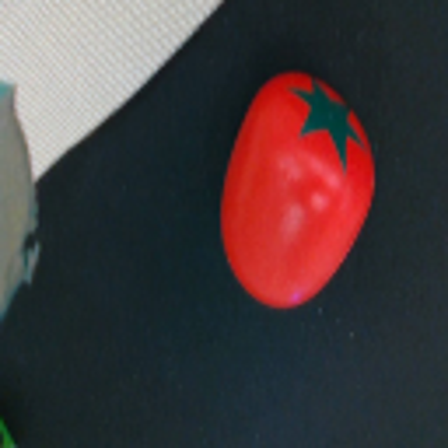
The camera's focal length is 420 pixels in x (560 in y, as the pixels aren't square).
| the tomato breadth | 4.7 centimetres. |
| the tomato at pixel column 295, row 183 → the black table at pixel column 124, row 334 length | 9.8 centimetres. |
| the black table vs the tomato closest | The tomato. |
